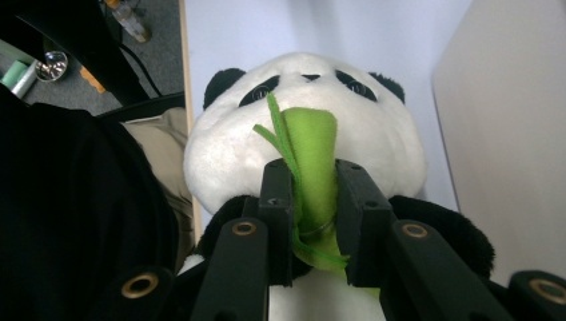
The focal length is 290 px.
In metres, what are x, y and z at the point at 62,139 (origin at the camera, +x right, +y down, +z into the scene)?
(-0.247, -0.024, 0.323)

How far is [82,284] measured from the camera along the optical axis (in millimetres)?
280

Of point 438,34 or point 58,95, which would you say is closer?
point 438,34

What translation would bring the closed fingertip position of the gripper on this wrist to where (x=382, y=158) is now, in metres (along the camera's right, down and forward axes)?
(0.034, -0.009, 0.013)

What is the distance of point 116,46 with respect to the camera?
0.45 meters

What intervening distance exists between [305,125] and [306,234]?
0.123 feet

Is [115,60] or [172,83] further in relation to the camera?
[172,83]

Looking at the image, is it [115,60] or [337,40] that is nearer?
[337,40]

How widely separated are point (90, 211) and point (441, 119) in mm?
348

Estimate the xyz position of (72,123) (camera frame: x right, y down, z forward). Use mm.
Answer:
(-255, -46, 350)

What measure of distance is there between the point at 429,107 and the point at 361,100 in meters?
0.15

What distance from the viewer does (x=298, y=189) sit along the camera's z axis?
0.10m

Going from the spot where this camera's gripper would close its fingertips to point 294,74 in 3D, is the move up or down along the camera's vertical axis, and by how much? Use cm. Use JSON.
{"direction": "up", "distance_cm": 5.4}

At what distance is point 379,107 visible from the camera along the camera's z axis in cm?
14.2

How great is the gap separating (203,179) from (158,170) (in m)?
0.27

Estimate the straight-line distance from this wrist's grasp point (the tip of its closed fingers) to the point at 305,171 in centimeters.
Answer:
1.7

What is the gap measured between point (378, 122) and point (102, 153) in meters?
0.33

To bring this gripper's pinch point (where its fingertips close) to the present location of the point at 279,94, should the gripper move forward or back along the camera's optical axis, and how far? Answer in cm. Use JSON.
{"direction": "forward", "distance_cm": 2.0}

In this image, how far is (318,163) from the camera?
0.10 metres

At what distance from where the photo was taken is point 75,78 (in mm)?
1148

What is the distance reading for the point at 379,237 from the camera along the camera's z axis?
0.241ft

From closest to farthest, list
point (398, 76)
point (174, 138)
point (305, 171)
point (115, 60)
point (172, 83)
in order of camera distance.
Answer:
1. point (305, 171)
2. point (398, 76)
3. point (174, 138)
4. point (115, 60)
5. point (172, 83)

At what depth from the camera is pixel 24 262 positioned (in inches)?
9.79

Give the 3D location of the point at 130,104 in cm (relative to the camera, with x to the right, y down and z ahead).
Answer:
(-27.5, -10.2, 52.1)

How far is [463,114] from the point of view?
20.2 cm

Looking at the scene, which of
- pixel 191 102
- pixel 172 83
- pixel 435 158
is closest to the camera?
pixel 435 158

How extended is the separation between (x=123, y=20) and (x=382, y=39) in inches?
43.08
